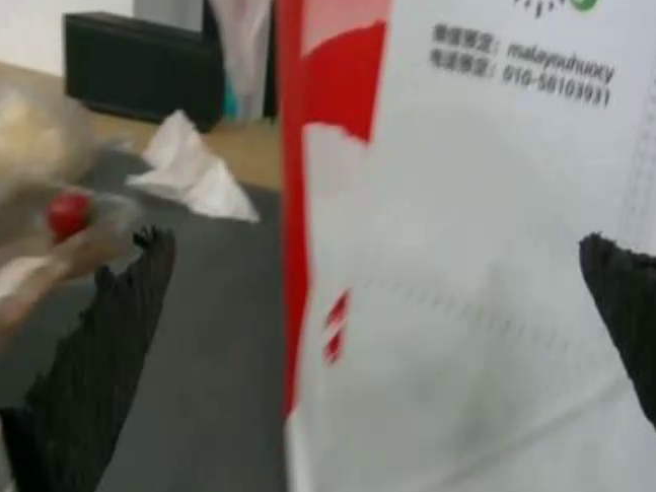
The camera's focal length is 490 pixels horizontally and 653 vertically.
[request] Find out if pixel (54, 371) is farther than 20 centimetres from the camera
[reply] no
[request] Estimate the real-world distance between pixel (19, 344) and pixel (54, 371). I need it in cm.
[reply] 1.1 centimetres
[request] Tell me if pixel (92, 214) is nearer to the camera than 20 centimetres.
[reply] no
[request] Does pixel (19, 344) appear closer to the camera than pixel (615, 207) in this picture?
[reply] yes
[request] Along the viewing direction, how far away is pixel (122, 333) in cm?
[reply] 9.5 centimetres
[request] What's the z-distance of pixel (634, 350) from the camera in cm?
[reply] 9.9 centimetres
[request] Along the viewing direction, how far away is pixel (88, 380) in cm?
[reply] 8.4 centimetres
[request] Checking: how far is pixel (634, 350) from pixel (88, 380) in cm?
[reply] 10.4 centimetres
